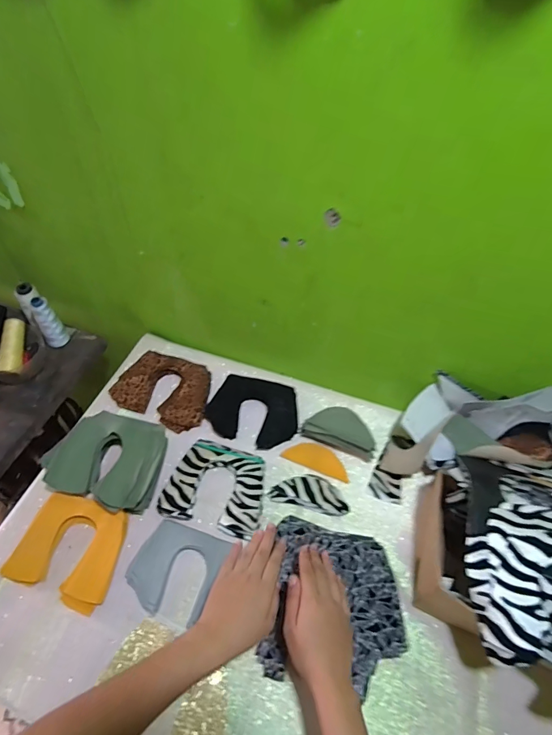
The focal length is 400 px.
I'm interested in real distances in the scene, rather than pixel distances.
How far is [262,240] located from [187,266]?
0.17 m

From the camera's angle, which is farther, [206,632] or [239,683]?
[239,683]

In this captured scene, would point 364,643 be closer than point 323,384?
Yes

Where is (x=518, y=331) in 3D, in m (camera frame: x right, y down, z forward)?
(0.345, -0.050, 0.607)

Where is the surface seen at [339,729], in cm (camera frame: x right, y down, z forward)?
(5.8, 33.8, 36.4)

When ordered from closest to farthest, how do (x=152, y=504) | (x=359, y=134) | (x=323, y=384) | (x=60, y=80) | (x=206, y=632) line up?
(x=206, y=632)
(x=359, y=134)
(x=60, y=80)
(x=152, y=504)
(x=323, y=384)

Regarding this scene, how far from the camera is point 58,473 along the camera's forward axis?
1.894 feet

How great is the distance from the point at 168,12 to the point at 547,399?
644mm

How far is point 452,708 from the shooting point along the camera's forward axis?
0.48 metres

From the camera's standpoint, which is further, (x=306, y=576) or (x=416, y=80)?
(x=306, y=576)

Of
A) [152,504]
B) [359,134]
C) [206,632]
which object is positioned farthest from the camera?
[152,504]

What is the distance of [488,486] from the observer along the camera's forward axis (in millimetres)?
507

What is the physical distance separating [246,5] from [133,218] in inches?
12.86

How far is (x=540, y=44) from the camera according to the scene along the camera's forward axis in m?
0.36

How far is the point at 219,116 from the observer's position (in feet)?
1.60

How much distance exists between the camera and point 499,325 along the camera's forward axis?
616mm

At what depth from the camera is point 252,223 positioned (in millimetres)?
567

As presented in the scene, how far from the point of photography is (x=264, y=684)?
47.8cm

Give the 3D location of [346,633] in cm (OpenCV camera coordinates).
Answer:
(7.8, 30.0, 44.6)

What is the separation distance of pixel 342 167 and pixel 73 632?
0.68 meters

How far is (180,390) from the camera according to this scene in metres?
0.74

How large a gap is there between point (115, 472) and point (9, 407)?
12.33 inches

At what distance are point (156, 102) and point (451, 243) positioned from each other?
0.41 m
